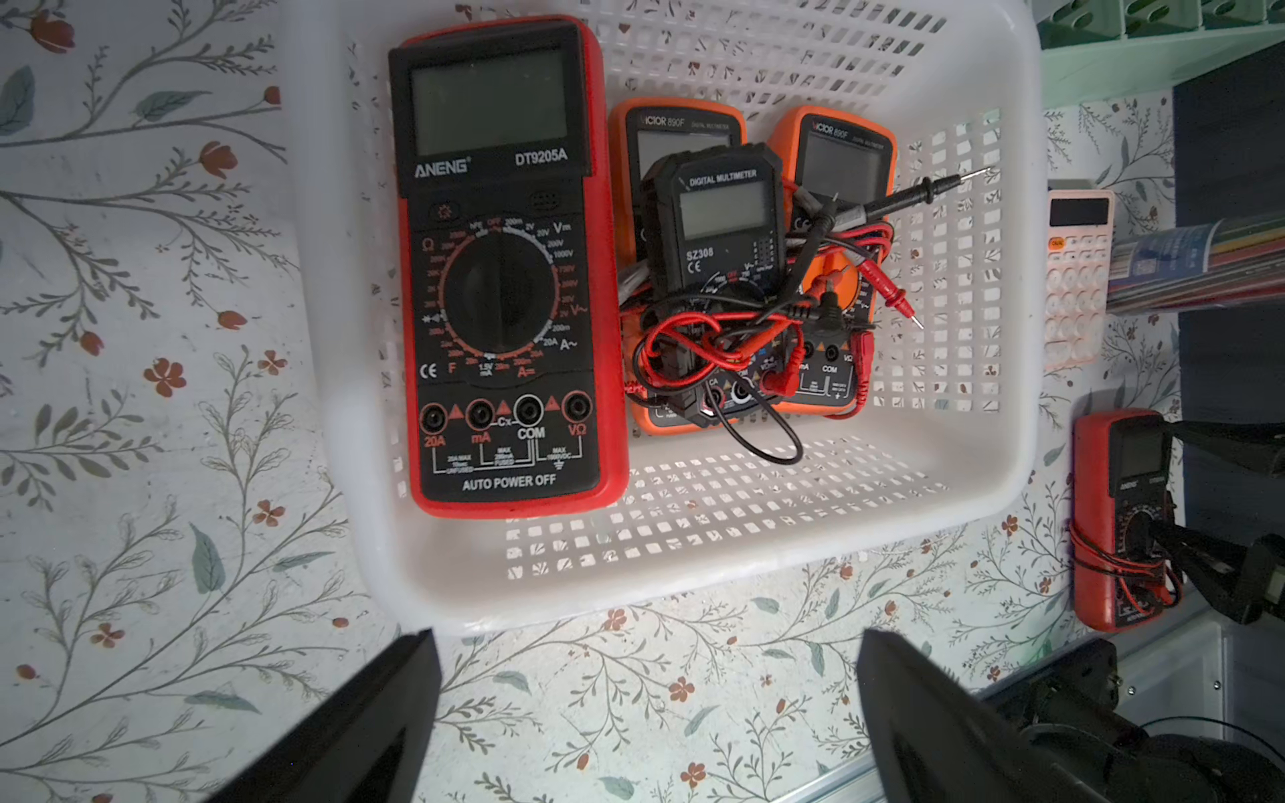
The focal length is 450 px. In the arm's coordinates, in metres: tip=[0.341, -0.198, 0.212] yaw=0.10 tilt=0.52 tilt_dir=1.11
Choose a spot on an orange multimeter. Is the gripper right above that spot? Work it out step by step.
Orange multimeter: at (658, 126)
Spot straight below the gripper: (549, 477)
Offset right in the image ≈ 0.053 m
Offset up in the image ≈ 0.183 m
Image right, in the arm's axes = (cos(yaw), sin(yaw)) = (cos(0.10), sin(0.10)) = (0.995, 0.100)
Image up, in the arm's axes = (-sin(yaw), cos(yaw)) = (-0.100, 0.995)
Move = offset right × image right + offset up × image up = 0.053 × (0.995, 0.100) + 0.183 × (-0.100, 0.995) = (0.034, 0.187) m
Target = tip + move = (0.341, -0.198) + (0.034, 0.187) = (0.375, -0.011) m
Distance to move = √(0.034² + 0.187²) = 0.190 m
Lined up (within 0.02 m)? 0.190 ≥ 0.02, so no
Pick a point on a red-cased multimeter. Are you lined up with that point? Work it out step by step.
Red-cased multimeter: at (515, 391)
Spot straight below the gripper: (549, 477)
Offset right in the image ≈ -0.023 m
Offset up in the image ≈ 0.052 m
Image right, in the arm's axes = (cos(yaw), sin(yaw)) = (cos(0.10), sin(0.10)) = (0.995, 0.100)
Image up, in the arm's axes = (-sin(yaw), cos(yaw)) = (-0.100, 0.995)
Move = offset right × image right + offset up × image up = -0.023 × (0.995, 0.100) + 0.052 × (-0.100, 0.995) = (-0.028, 0.049) m
Target = tip + move = (0.341, -0.198) + (-0.028, 0.049) = (0.313, -0.149) m
Distance to move = √((-0.028)² + 0.049²) = 0.056 m
Lined up (within 0.02 m)? 0.056 ≥ 0.02, so no
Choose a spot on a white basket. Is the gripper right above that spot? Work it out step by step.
White basket: at (930, 65)
Spot straight below the gripper: (549, 477)
Offset right in the image ≈ 0.213 m
Offset up in the image ≈ 0.229 m
Image right, in the arm's axes = (cos(yaw), sin(yaw)) = (cos(0.10), sin(0.10)) = (0.995, 0.100)
Image up, in the arm's axes = (-sin(yaw), cos(yaw)) = (-0.100, 0.995)
Move = offset right × image right + offset up × image up = 0.213 × (0.995, 0.100) + 0.229 × (-0.100, 0.995) = (0.189, 0.249) m
Target = tip + move = (0.341, -0.198) + (0.189, 0.249) = (0.530, 0.051) m
Distance to move = √(0.189² + 0.249²) = 0.313 m
Lined up (within 0.02 m)? 0.313 ≥ 0.02, so no
